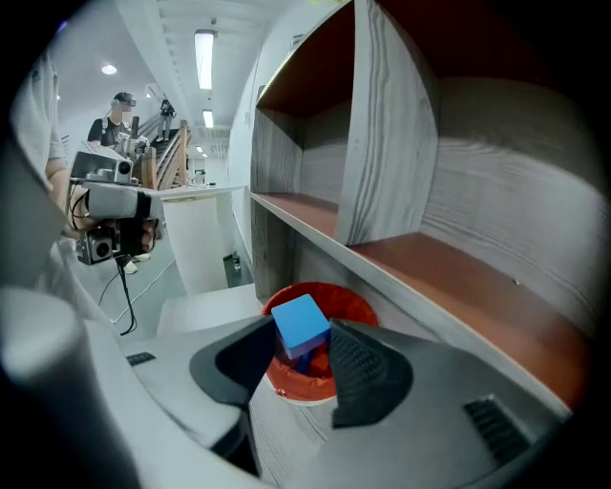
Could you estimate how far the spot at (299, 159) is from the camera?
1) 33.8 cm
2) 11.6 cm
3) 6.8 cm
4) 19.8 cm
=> 1
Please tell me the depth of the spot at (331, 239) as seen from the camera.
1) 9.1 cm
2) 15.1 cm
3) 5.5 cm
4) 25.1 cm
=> 1
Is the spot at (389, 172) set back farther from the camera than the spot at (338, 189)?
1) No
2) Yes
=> 1
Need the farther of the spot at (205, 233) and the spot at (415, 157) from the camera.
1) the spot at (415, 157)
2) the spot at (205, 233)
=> 2
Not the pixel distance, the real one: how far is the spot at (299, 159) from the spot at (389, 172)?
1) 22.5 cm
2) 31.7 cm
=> 2
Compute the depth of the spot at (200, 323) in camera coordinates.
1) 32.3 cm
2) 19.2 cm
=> 1
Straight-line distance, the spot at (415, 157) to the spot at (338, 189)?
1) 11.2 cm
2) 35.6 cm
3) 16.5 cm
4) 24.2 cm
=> 3
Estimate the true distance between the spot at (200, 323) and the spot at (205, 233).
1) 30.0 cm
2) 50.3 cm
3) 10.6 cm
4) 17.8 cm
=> 2
